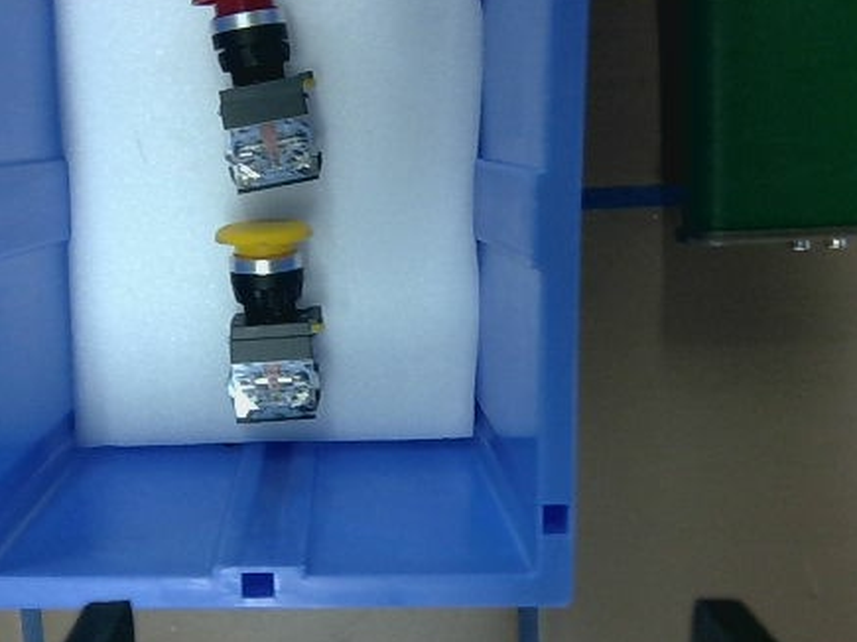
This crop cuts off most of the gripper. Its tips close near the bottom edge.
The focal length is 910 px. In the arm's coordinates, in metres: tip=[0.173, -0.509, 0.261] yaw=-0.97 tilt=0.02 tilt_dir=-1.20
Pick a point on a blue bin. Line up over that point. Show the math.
Blue bin: pixel (50, 522)
Where the gripper would land: (372, 361)
Gap right in the image ≈ -0.121 m
Gap up in the image ≈ -0.044 m
Image right, in the arm's axes = (cos(yaw), sin(yaw)) = (cos(-0.97), sin(-0.97)) = (0.565, -0.825)
Image up, in the arm's axes = (-sin(yaw), cos(yaw)) = (0.825, 0.565)
Move = gap right · image right + gap up · image up = -0.121 · (0.565, -0.825) + (-0.044) · (0.825, 0.565) = (-0.105, 0.075) m
Target = tip + move = (0.173, -0.509) + (-0.105, 0.075) = (0.068, -0.434) m
Length of the move = √((-0.105)² + 0.075²) = 0.129 m
Already lined up (within 0.02 m)? 0.129 ≥ 0.02, so no
